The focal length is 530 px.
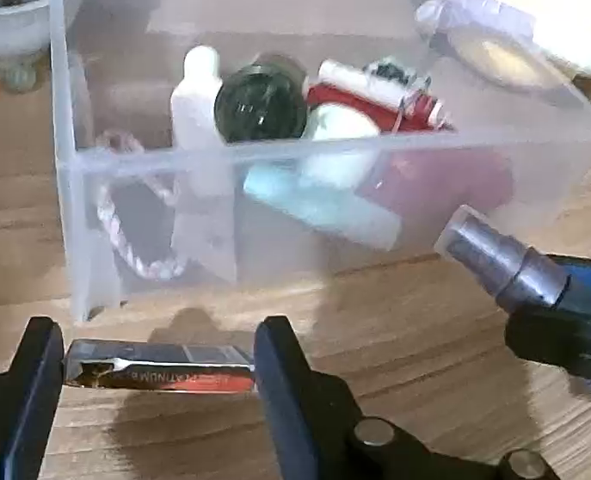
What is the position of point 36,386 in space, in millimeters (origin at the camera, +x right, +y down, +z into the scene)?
(-46, 28, 86)

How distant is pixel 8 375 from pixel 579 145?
239 mm

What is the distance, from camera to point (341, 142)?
0.162 metres

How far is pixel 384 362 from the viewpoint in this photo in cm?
20.3

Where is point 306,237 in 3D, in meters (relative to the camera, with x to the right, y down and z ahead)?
(0.004, -0.001, 0.197)

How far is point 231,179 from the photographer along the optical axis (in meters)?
0.153

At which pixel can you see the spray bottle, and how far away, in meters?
[506,271], 0.164 meters

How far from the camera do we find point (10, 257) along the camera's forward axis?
0.189 meters

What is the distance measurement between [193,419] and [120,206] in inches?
3.00

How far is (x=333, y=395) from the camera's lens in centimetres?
9.6

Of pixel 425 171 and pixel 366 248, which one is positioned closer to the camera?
pixel 425 171

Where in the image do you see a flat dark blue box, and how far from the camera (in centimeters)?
[162, 378], 12.5 centimeters

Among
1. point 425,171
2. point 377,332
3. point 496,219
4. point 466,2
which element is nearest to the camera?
point 425,171

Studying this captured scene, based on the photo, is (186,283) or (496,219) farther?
(496,219)

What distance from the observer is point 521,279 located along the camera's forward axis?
162 millimetres

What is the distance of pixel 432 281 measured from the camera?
0.782ft

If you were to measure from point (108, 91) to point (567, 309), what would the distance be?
0.250m

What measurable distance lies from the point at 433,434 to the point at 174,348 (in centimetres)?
11.1

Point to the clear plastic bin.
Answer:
[76, 168]

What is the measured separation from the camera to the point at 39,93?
0.261 metres
